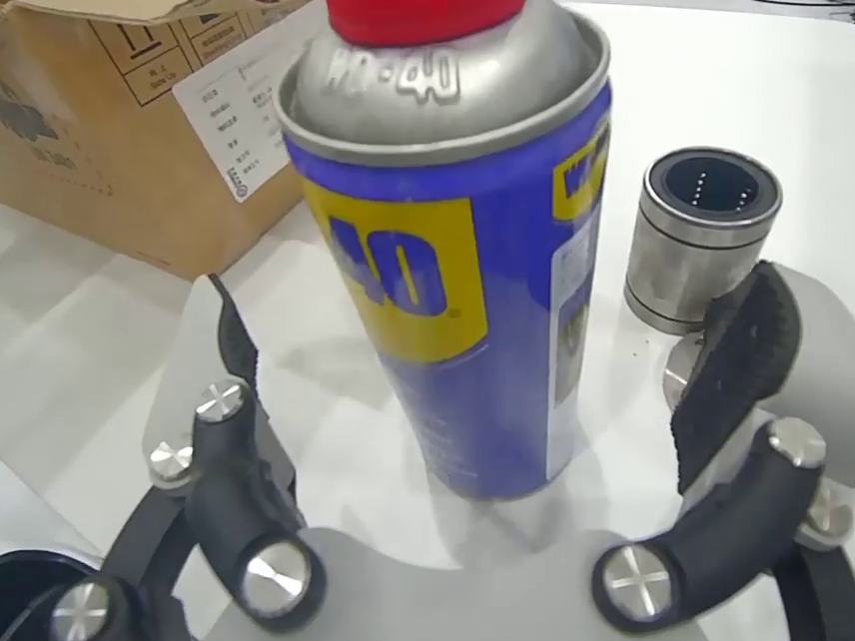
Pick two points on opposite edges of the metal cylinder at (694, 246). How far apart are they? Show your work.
Physical size: about 8.4 cm
Endpoints: (667, 333), (725, 150)
Size in the image = sqrt((725 - 667)^2 + (333 - 150)^2) = 192 px
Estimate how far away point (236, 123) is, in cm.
26.3
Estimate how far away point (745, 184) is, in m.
0.189
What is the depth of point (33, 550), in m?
0.462
